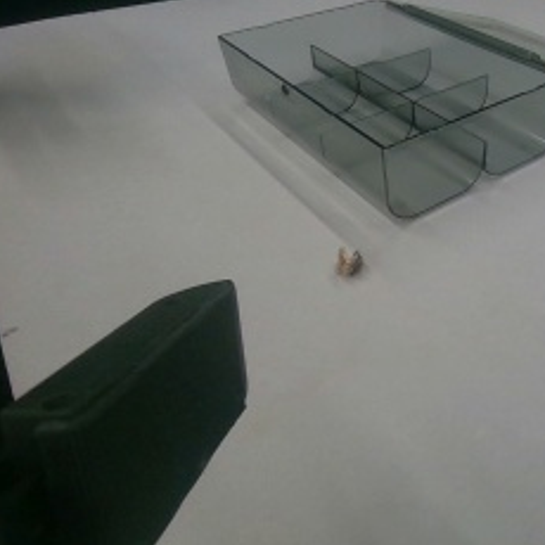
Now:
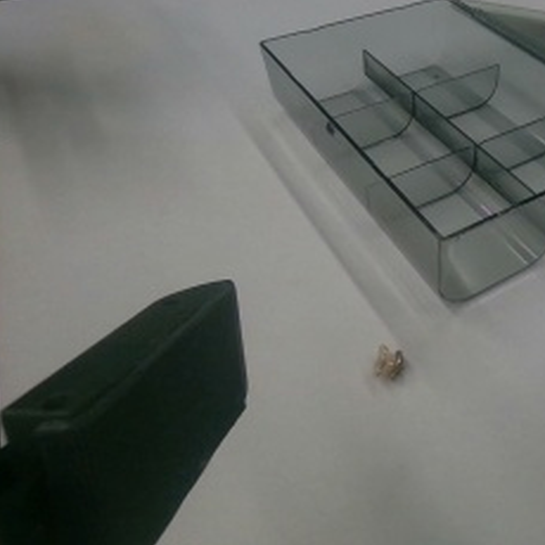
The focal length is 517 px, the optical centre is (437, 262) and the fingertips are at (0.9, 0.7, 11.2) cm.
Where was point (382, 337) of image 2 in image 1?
[340, 246]
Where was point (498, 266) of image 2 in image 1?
[438, 188]
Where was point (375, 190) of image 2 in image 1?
[327, 134]
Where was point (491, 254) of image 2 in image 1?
[430, 177]
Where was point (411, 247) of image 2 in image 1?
[361, 182]
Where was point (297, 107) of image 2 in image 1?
[255, 88]
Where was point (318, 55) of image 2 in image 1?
[272, 49]
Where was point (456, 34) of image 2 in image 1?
[391, 31]
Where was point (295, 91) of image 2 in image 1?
[253, 68]
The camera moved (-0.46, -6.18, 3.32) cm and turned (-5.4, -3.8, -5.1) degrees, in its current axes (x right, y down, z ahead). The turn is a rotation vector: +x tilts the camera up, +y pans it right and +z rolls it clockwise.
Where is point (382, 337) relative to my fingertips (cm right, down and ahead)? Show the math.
Match in image 1: (340, 246)
Lens distortion: small
Corrected for the turn = (340, 246) rotated by (5.4, 3.8, 5.1) degrees = (378, 190)
Shift in y = 190 − 337 = -147 px
Pixels from centre = 190 − 262 = -72 px
Depth = (focal length × move down − pixels from centre × move ahead) ÷ shift = (517 × (-6.18) − (-72) × 3.32) ÷ (-147) = (-3195.06 − (-239.04)) ÷ (-147) = -2956.02 ÷ (-147) = 20.1 cm
Right of the camera = (x − centre x) × depth ÷ focal length = (382 − 437) × 20.1 ÷ 517 = -2.1 cm
Down from the camera = (y − centre y) × depth ÷ focal length = (337 − 262) × 20.1 ÷ 517 = 2.9 cm
Offset = (right, down, depth) − fingertips = (-2.1, 2.9, 20.1) − (0.9, 0.7, 11.2) = (-3.0, 2.2, 8.9) cm
Between the fingers? no
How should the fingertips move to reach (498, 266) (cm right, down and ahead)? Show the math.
Match in image 1: (438, 188)
Lens distortion: small
Corrected for the turn = (438, 188) rotated by (5.4, 3.8, 5.1) degrees = (482, 139)
Shift in y = 139 − 266 = -127 px
Pixels from centre = 139 − 262 = -123 px
Depth = (focal length × move down − pixels from centre × move ahead) ÷ shift = (517 × (-6.18) − (-123) × 3.32) ÷ (-127) = (-3195.06 − (-408.36)) ÷ (-127) = -2786.7 ÷ (-127) = 21.9 cm
Right of the camera = (x − centre x) × depth ÷ focal length = (498 − 437) × 21.9 ÷ 517 = 2.6 cm
Down from the camera = (y − centre y) × depth ÷ focal length = (266 − 262) × 21.9 ÷ 517 = 0.2 cm
Offset = (right, down, depth) − fingertips = (2.6, 0.2, 21.9) − (0.9, 0.7, 11.2) = (1.7, -0.5, 10.7) cm
Between the fingers? no
